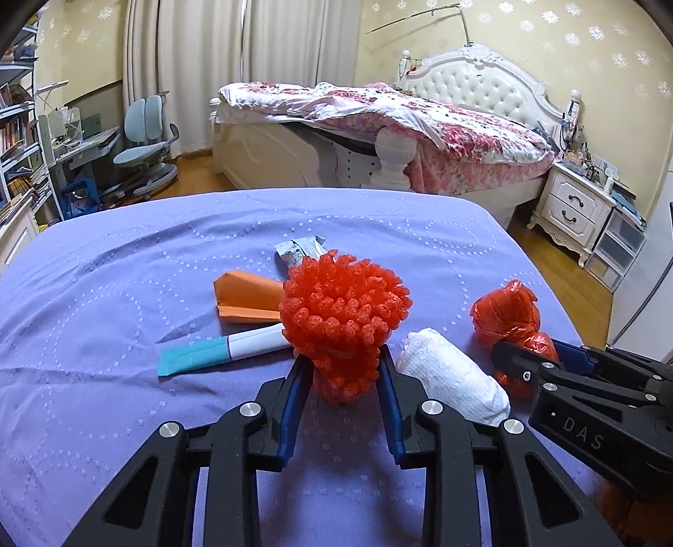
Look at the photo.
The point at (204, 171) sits 1.98 m from the camera.
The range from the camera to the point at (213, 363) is 0.14 m.
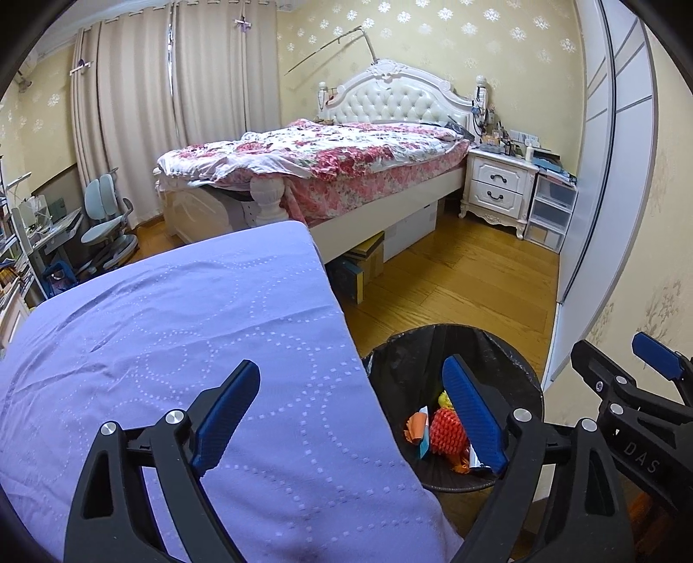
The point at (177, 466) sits 0.05 m from the camera.
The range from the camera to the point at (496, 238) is 1.62 m.
